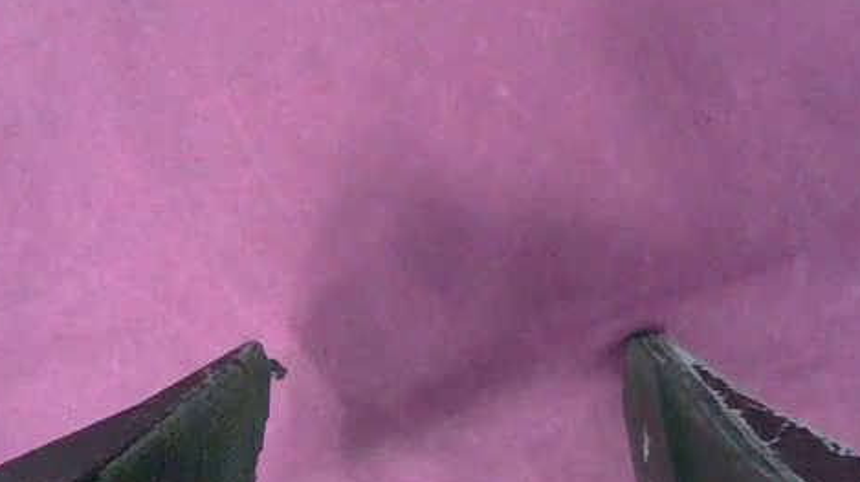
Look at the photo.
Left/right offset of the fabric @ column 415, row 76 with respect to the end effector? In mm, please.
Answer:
left by 8
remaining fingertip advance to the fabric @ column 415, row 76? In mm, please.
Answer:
38
